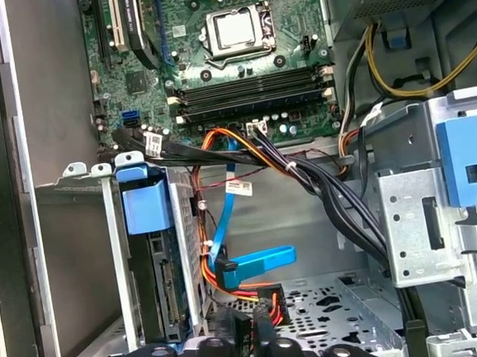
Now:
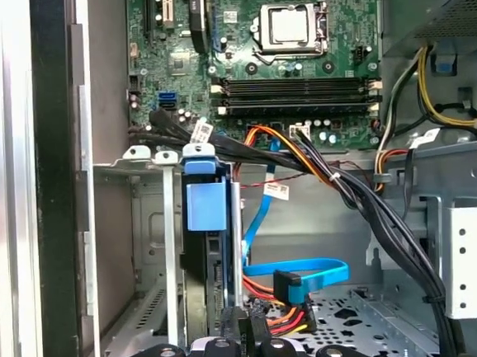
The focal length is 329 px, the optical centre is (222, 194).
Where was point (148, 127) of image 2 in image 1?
[116, 146]
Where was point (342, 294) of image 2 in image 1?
[330, 283]
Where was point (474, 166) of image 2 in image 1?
[409, 133]
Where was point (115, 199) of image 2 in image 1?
[90, 218]
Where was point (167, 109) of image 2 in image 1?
[128, 126]
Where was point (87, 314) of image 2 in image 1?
[45, 323]
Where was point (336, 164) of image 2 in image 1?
[300, 154]
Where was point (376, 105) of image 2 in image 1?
[328, 89]
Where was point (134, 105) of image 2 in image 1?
[100, 127]
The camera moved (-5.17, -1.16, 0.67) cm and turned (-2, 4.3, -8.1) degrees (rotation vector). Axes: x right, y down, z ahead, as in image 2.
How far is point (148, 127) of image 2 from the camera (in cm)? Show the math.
Same point in image 1: (116, 146)
Lens distortion: small
Corrected for the turn = (116, 146) rotated by (2, -4.3, 8.1) degrees = (96, 116)
Disparity in x = 96 - 148 = -52 px
Pixels from centre = 96 - 222 = -126 px
Depth = (focal length · move right - pixels from centre · move ahead) / disparity = (329 · (-5.17) - (-126) · 0.67) / (-52) = (-1700.93 - (-84.42)) / (-52) = -1616.51 / (-52) = 31.1 cm
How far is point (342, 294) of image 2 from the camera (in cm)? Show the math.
Same point in image 1: (330, 283)
Lens distortion: small
Corrected for the turn = (330, 283) rotated by (2, -4.3, 8.1) degrees = (290, 281)
Disparity in x = 290 - 342 = -52 px
Pixels from centre = 290 - 222 = 68 px
Depth = (focal length · move right - pixels from centre · move ahead) / disparity = (329 · (-5.17) - 68 · 0.67) / (-52) = (-1700.93 - 45.56) / (-52) = -1746.49 / (-52) = 33.6 cm
